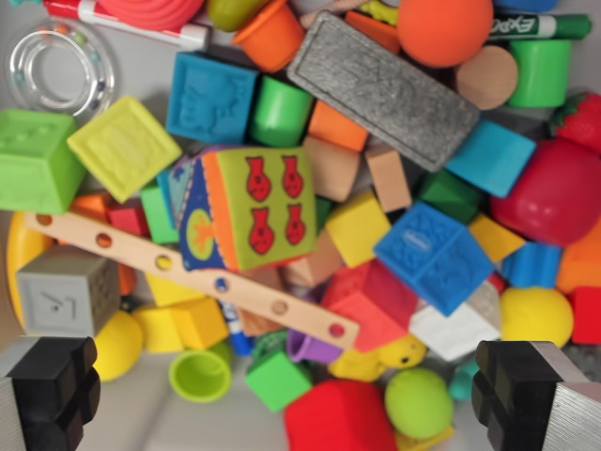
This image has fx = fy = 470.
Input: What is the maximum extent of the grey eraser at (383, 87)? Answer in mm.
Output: 127 millimeters
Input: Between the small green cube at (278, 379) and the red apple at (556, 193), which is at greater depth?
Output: the small green cube
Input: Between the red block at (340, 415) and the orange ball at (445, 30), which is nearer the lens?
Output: the orange ball
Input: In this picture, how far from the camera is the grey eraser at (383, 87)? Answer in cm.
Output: 32.2 centimeters
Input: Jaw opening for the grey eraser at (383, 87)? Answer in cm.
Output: 5.0 centimeters
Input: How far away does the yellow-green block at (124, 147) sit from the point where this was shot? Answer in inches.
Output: 13.4 inches
